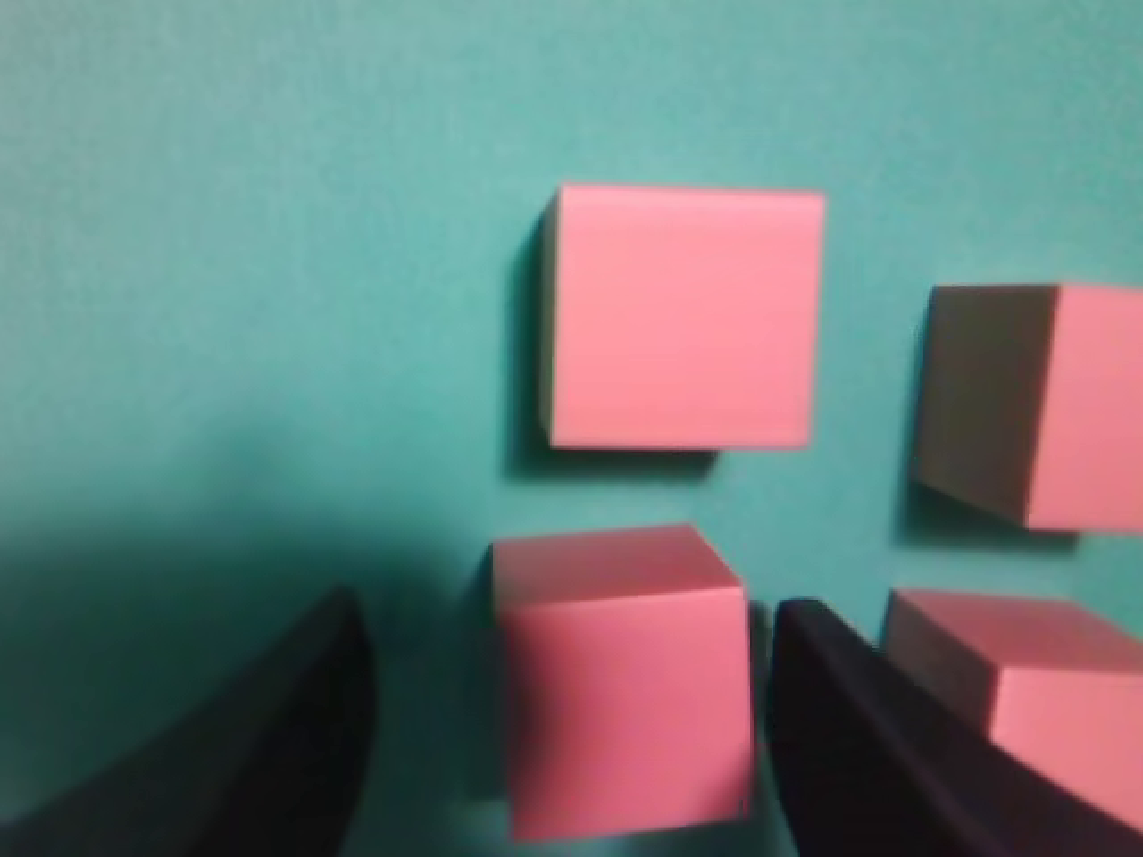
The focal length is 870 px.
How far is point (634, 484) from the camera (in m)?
0.133
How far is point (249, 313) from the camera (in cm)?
12.6
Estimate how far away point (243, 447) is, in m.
0.128
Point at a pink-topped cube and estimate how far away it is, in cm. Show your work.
Location: (620, 620)
Edge pixels: (510, 689), (749, 673)
Size in the image = √((749 − 510)² + (689 − 673)²) = 240 px
Real size ≈ 2.9 cm
Depth = focal length × real size / size in the image = 870 × 2.9 / 240 = 10.5 cm
